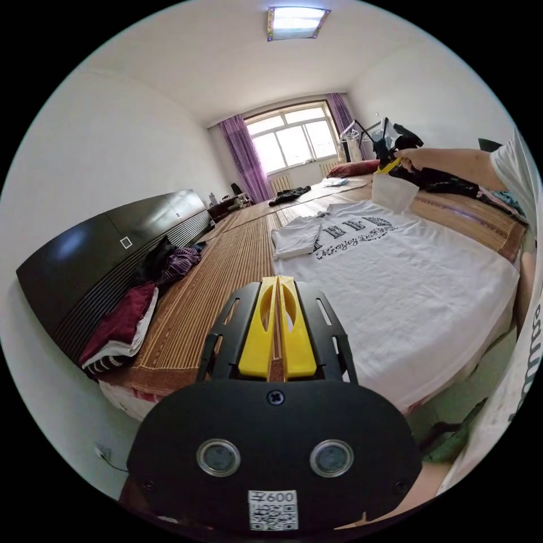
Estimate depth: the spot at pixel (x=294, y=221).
1.199 m
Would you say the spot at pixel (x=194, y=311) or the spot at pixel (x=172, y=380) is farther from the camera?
the spot at pixel (x=194, y=311)
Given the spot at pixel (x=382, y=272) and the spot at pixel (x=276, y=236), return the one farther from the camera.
the spot at pixel (x=276, y=236)
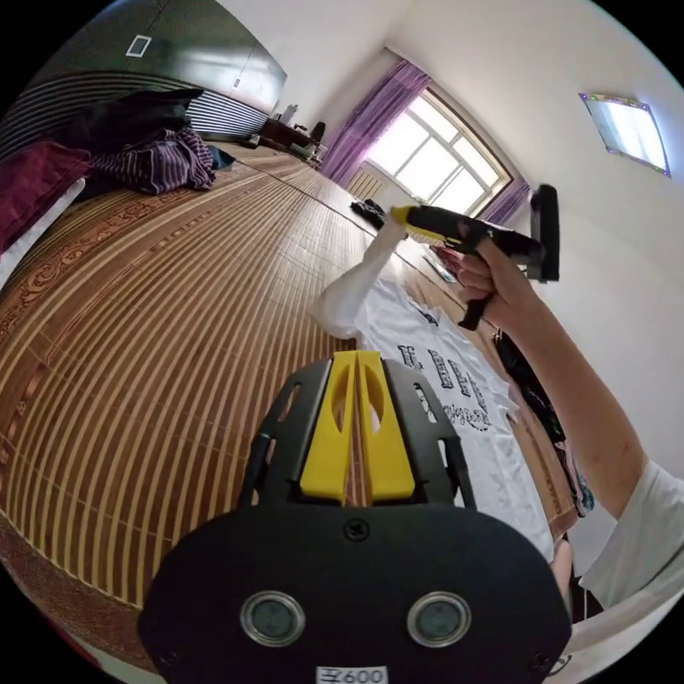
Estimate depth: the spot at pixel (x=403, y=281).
1.220 m
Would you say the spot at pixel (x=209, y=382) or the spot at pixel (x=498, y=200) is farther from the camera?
the spot at pixel (x=498, y=200)
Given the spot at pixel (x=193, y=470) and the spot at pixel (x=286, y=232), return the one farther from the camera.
the spot at pixel (x=286, y=232)
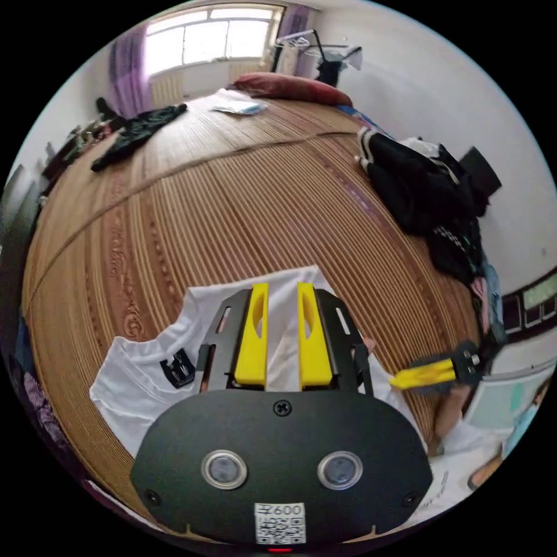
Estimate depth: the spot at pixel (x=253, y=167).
0.475 m
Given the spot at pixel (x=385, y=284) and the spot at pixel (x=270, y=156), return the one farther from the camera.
the spot at pixel (x=270, y=156)
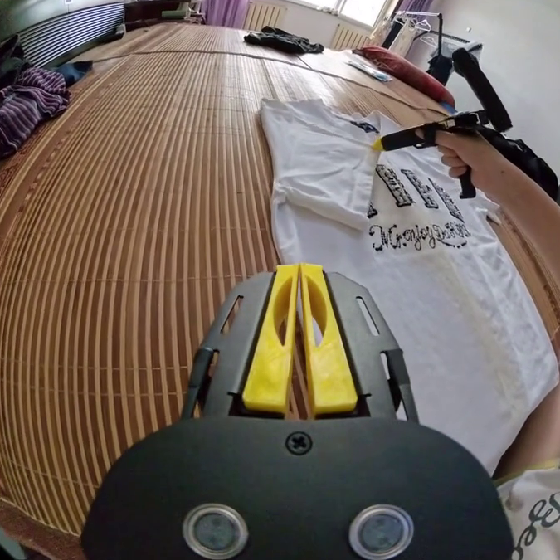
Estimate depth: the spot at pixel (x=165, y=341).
0.295 m
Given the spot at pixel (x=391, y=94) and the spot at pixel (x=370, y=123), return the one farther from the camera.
the spot at pixel (x=391, y=94)
